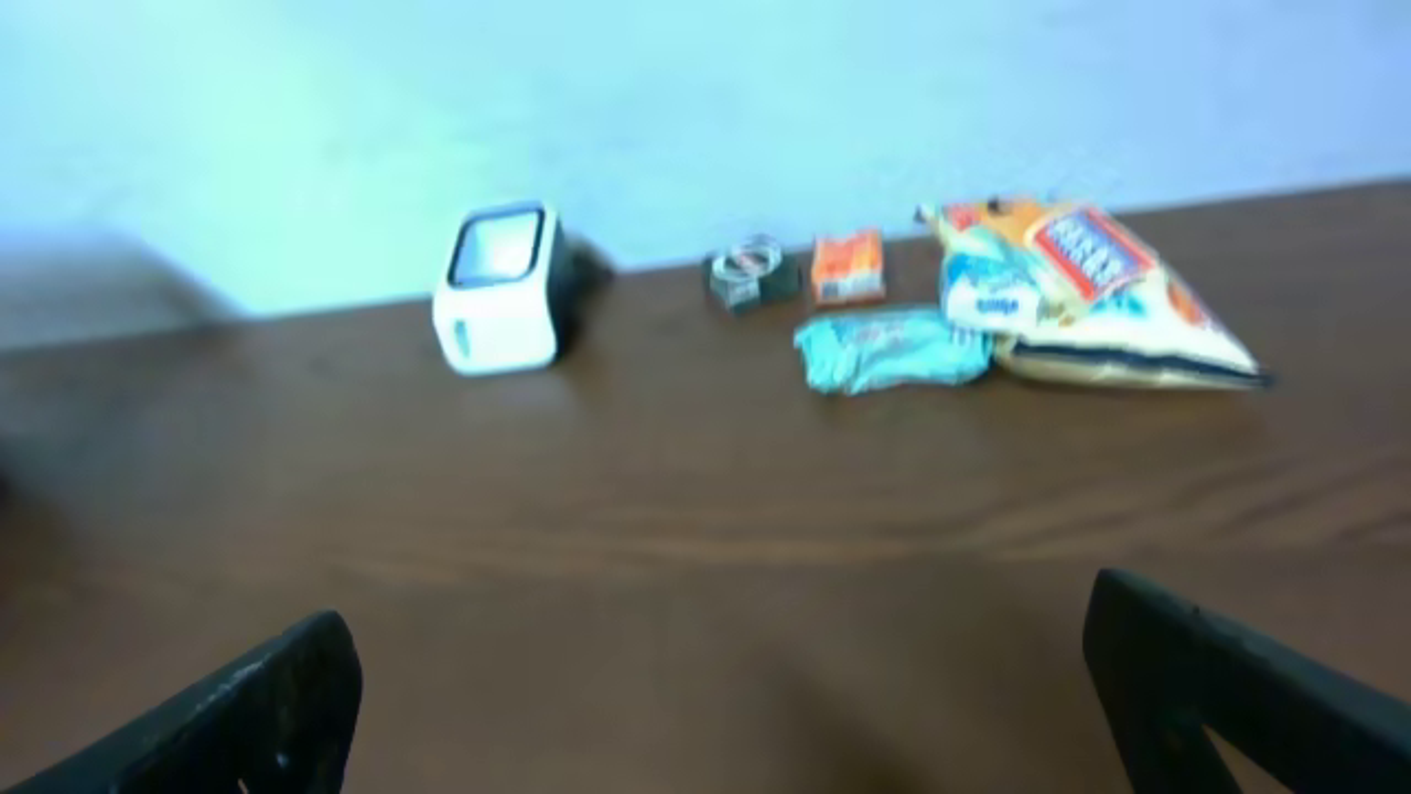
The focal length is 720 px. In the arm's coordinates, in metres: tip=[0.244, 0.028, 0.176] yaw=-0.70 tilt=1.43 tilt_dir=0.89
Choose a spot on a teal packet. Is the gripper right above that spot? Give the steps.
Teal packet: at (869, 351)
Where the gripper would land: below the picture
Offset right in the picture ≈ 0.076 m
Offset up in the picture ≈ 0.304 m
Picture right, in the arm's axes = (cos(yaw), sin(yaw)) = (cos(-0.70), sin(-0.70)) = (0.765, -0.644)
Picture up, in the arm's axes = (-sin(yaw), cos(yaw)) = (0.644, 0.765)
Move = offset right × picture right + offset up × picture up = 0.076 × (0.765, -0.644) + 0.304 × (0.644, 0.765) = (0.254, 0.184) m
Target = tip + move = (0.244, 0.028) + (0.254, 0.184) = (0.498, 0.212) m
Length of the move = √(0.254² + 0.184²) = 0.314 m
Lined up (within 0.02 m)? 0.314 ≥ 0.02, so no
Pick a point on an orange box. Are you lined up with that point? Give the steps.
Orange box: at (845, 276)
Where the gripper would land: below the picture
Offset right in the picture ≈ 0.077 m
Offset up in the picture ≈ 0.398 m
Picture right, in the arm's axes = (cos(yaw), sin(yaw)) = (cos(-0.70), sin(-0.70)) = (0.765, -0.644)
Picture up, in the arm's axes = (-sin(yaw), cos(yaw)) = (0.644, 0.765)
Move = offset right × picture right + offset up × picture up = 0.077 × (0.765, -0.644) + 0.398 × (0.644, 0.765) = (0.315, 0.255) m
Target = tip + move = (0.244, 0.028) + (0.315, 0.255) = (0.559, 0.283) m
Length of the move = √(0.315² + 0.255²) = 0.405 m
Lined up (within 0.02 m)? 0.405 ≥ 0.02, so no
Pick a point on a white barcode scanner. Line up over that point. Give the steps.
White barcode scanner: at (501, 296)
Where the gripper would land: below the picture
Offset right in the picture ≈ -0.161 m
Offset up in the picture ≈ 0.396 m
Picture right, in the arm's axes = (cos(yaw), sin(yaw)) = (cos(-0.70), sin(-0.70)) = (0.765, -0.644)
Picture up, in the arm's axes = (-sin(yaw), cos(yaw)) = (0.644, 0.765)
Move = offset right × picture right + offset up × picture up = -0.161 × (0.765, -0.644) + 0.396 × (0.644, 0.765) = (0.132, 0.407) m
Target = tip + move = (0.244, 0.028) + (0.132, 0.407) = (0.376, 0.435) m
Length of the move = √(0.132² + 0.407²) = 0.428 m
Lined up to begin with (within 0.02 m)? 0.428 ≥ 0.02, so no
